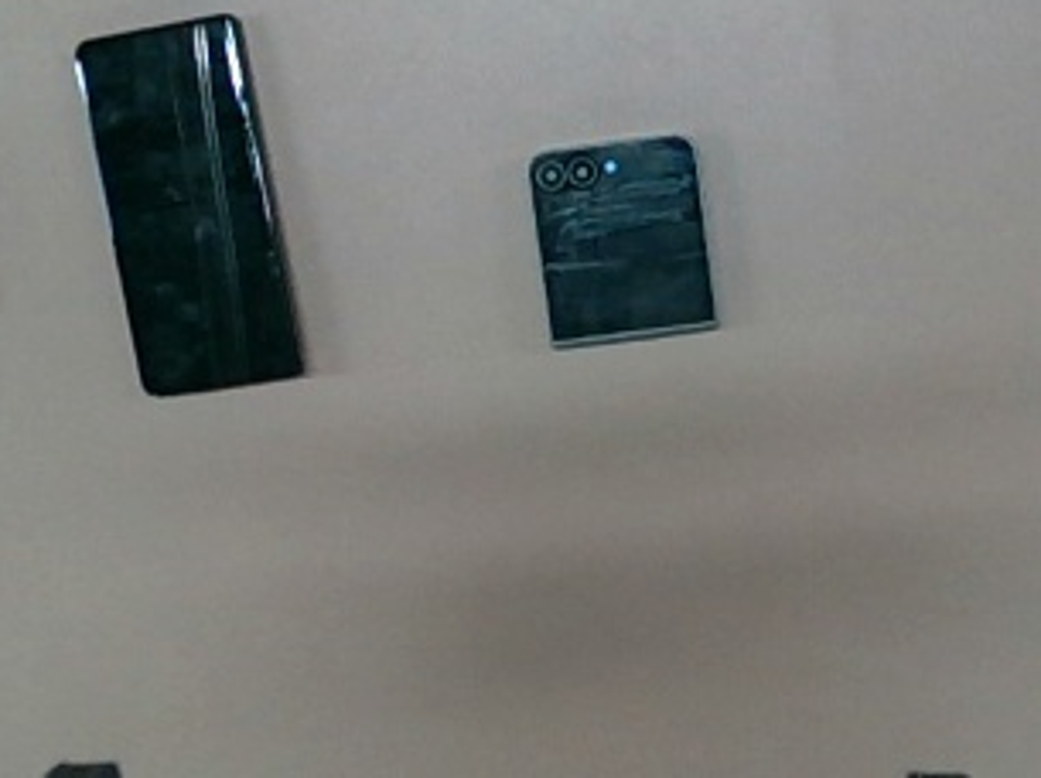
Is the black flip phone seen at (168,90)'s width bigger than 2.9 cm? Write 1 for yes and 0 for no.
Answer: 1
